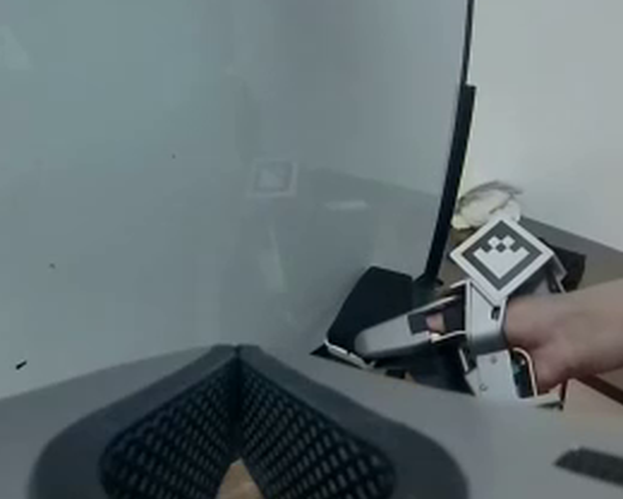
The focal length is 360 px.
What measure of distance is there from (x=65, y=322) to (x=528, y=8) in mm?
1578

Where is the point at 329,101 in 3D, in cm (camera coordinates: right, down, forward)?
(1.8, -12.0, 28.3)

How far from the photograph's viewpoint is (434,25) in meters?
0.394

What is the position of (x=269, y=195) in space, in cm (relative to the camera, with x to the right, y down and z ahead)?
(-3.0, -4.0, 26.6)

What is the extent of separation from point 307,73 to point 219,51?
0.280 ft

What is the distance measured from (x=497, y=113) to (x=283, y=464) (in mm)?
1481

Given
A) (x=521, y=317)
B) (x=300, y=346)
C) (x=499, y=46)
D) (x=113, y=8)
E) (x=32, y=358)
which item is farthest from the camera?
(x=499, y=46)

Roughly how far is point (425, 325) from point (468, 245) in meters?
0.081

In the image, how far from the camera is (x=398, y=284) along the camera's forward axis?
44.0 centimetres

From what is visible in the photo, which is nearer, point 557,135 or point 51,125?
point 51,125

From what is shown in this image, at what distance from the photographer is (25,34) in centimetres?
10.3

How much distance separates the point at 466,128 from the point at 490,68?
948mm

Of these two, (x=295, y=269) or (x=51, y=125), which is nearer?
(x=51, y=125)

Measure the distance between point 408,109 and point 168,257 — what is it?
0.321 m

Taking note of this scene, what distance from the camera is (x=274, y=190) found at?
0.268 m

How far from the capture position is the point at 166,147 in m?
0.183

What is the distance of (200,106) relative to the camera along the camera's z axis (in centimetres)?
19.0

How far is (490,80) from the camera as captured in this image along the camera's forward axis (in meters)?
1.252

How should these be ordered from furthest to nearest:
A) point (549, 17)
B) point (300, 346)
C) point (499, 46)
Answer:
point (499, 46) → point (549, 17) → point (300, 346)

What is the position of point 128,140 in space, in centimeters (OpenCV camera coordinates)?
(-9.3, -5.4, 16.3)

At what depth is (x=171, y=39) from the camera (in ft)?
0.520

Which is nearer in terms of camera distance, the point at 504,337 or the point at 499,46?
the point at 504,337

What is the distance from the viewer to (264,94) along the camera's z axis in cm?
22.6
